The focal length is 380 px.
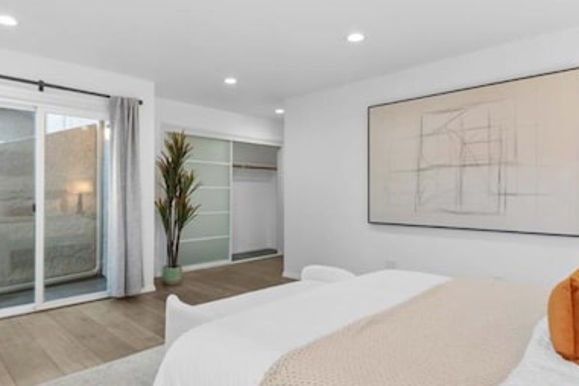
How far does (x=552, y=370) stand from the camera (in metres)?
1.02

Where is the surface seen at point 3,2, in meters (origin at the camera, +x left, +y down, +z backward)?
(1.98, -1.31, -2.60)

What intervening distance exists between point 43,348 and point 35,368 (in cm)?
35

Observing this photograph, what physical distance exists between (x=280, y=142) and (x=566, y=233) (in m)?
4.77

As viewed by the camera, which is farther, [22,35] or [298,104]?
[298,104]

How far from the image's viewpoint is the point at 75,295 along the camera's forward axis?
3.95 meters

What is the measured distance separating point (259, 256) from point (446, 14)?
15.9ft

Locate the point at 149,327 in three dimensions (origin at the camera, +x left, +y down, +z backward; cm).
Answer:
(122, 117, -327)

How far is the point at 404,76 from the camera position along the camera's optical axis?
4.08 metres

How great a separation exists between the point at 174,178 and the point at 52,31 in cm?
220

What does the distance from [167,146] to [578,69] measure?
4.23 meters

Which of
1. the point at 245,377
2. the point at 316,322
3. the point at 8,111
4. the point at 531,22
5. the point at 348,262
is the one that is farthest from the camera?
the point at 348,262

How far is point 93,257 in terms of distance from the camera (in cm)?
419

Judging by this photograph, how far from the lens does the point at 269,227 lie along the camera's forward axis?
24.2ft

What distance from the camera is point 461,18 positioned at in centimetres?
295

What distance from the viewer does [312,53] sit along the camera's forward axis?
362 cm

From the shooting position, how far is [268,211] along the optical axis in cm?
736

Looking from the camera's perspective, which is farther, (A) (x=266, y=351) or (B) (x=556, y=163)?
(B) (x=556, y=163)

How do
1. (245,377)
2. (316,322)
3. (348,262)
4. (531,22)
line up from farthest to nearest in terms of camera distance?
(348,262), (531,22), (316,322), (245,377)

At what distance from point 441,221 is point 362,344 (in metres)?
2.70

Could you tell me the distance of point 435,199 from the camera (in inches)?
149

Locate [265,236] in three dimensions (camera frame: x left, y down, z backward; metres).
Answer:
(0.48, 0.84, -7.32)

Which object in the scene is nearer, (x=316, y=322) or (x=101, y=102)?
(x=316, y=322)
